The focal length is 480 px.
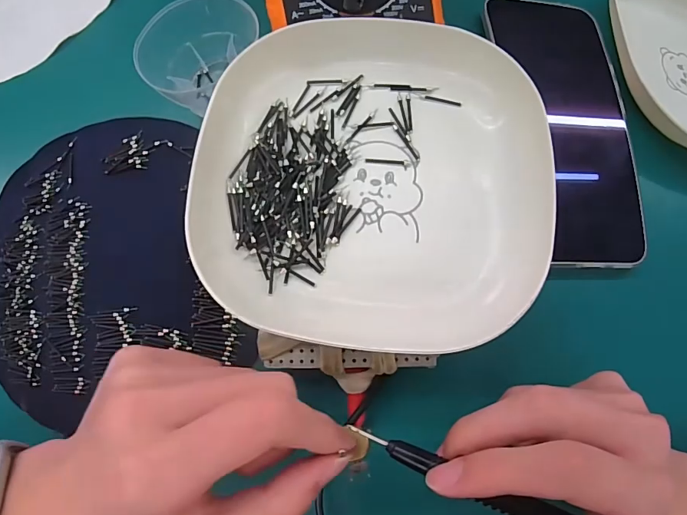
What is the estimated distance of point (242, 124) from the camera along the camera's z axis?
207mm

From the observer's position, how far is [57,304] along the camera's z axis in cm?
23.0

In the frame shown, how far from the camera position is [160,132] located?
249 mm

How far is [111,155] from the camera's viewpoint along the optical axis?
24.7 cm

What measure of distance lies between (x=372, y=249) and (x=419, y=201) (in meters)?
0.030

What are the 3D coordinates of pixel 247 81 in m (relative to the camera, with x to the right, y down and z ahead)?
(-0.042, -0.082, 0.204)

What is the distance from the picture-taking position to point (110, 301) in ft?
0.756

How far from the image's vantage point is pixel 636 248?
224mm

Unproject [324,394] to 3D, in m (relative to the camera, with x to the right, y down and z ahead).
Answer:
(-0.008, 0.064, 0.214)

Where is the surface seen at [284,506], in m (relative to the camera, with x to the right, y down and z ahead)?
(-0.019, 0.086, 0.148)

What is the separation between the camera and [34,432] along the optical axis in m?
0.220

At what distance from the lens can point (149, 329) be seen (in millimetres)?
228

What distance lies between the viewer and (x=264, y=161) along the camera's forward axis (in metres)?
0.210

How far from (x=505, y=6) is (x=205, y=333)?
0.851 ft
